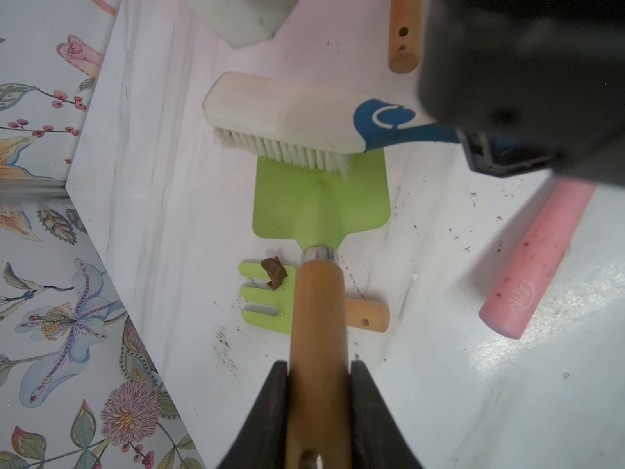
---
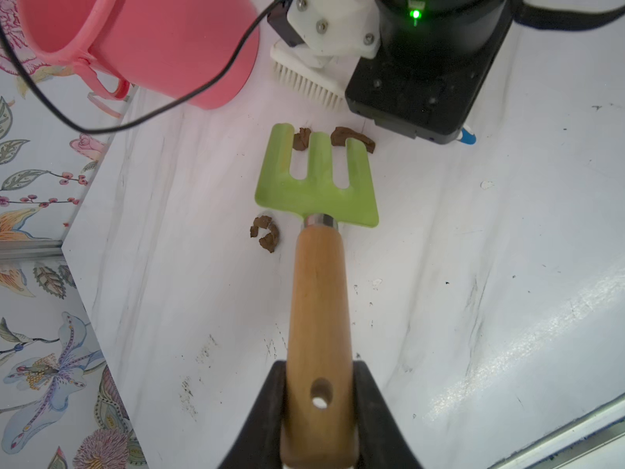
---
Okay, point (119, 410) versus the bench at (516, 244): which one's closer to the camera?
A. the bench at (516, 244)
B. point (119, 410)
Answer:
A
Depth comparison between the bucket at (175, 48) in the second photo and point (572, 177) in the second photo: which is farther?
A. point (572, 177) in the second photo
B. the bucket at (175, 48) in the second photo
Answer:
B
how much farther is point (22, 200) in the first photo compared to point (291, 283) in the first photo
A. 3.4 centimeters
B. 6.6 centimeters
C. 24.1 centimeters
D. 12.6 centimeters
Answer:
C
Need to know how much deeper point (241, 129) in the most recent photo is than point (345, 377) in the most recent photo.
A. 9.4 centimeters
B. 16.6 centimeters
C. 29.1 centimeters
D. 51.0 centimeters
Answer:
C
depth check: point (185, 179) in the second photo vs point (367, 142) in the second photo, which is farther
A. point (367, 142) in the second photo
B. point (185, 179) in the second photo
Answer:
B
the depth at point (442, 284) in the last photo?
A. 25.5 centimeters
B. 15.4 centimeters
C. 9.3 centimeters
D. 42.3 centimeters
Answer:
A
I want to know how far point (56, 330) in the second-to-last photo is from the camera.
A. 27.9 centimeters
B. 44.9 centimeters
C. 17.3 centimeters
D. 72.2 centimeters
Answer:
B
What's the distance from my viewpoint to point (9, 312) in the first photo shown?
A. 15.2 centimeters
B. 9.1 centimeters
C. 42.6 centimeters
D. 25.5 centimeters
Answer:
C
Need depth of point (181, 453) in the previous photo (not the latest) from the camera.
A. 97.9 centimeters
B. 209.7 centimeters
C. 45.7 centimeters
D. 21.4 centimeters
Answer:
C
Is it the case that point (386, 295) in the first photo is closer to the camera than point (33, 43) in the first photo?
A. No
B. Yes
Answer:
B
